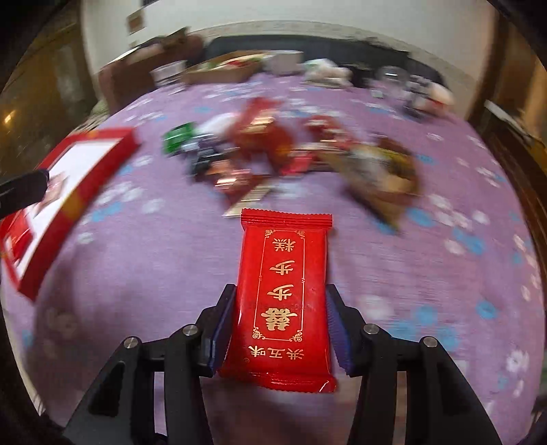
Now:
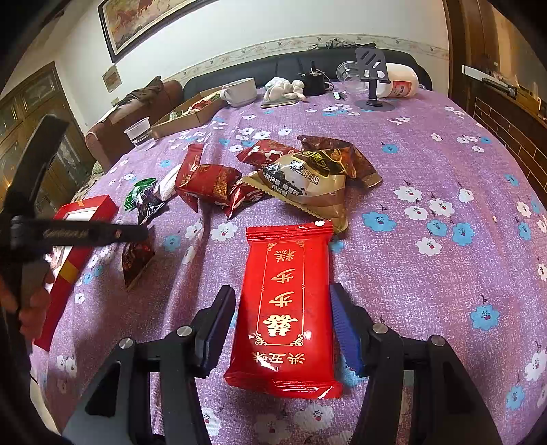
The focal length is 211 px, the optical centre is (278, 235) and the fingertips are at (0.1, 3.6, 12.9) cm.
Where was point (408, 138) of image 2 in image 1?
[440, 155]
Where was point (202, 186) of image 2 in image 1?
[271, 140]
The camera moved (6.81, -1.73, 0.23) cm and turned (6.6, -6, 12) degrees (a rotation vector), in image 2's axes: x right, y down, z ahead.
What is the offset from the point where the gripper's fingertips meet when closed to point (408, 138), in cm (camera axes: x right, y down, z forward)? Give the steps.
Match in image 1: (440, 155)
Lens distortion: too large to triangulate
Depth ~ 22.3 cm
Right of the camera ~ 17.5 cm
Down from the camera ~ -13.1 cm
Offset = (right, down, depth) - fingertips = (17.5, -13.1, 22.3) - (0.1, 3.6, 12.9) = (17.4, -16.7, 9.4) cm
If I closed now, would that point be between the fingertips? no
